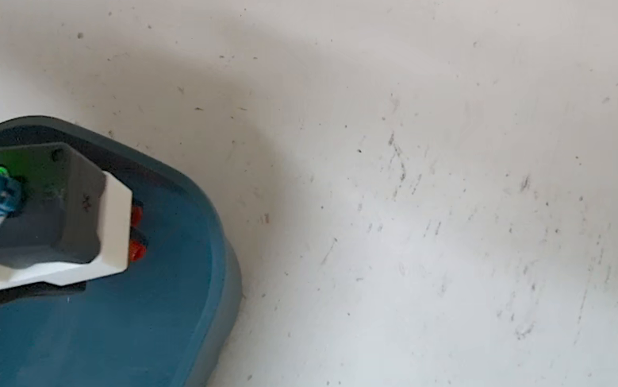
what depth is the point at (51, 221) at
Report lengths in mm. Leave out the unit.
178
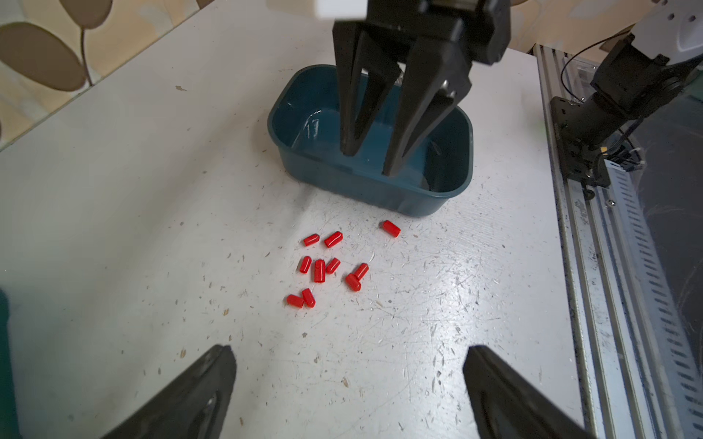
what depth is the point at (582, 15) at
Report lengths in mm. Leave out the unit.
547
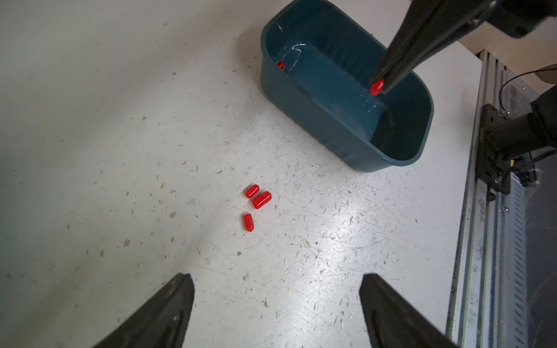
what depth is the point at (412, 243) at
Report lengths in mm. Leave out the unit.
278
